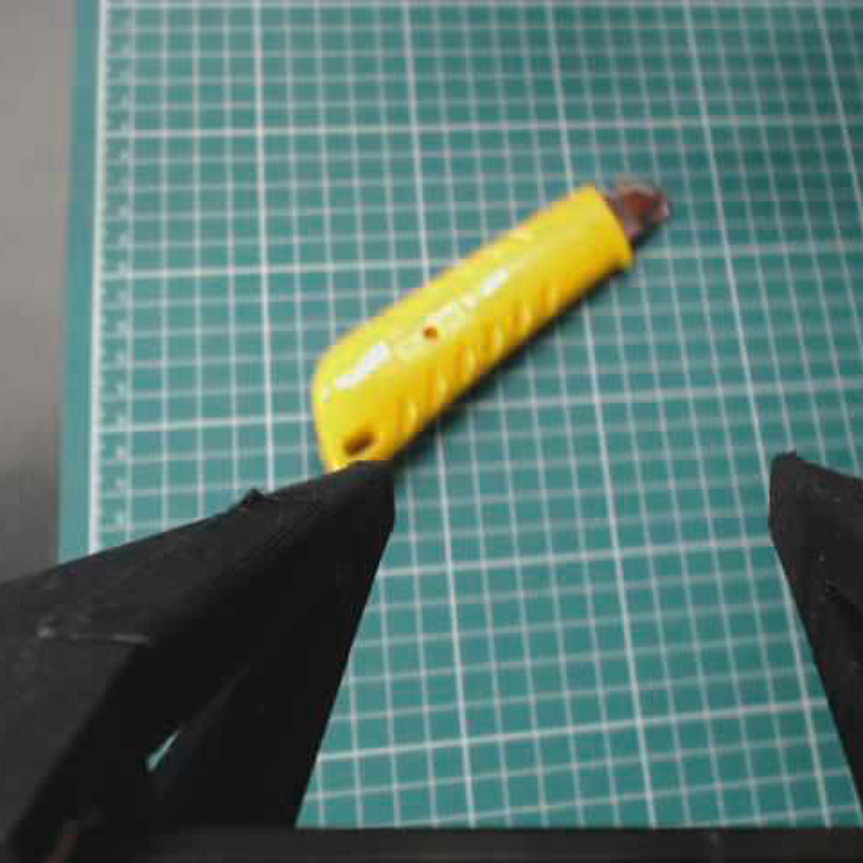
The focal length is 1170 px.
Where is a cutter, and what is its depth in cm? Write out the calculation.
Pixel: (468, 324)
Opposite edges: (444, 271), (512, 353)
Span in pixels = √((512 - 444)² + (353 - 271)²) = 107 px
True span ≈ 3.1 cm
Distance = focal length × true span / span in pixels = 1170 × 3.1 / 107 = 33.9 cm
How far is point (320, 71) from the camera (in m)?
0.375
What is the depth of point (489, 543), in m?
0.336
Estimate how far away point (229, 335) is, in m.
0.345
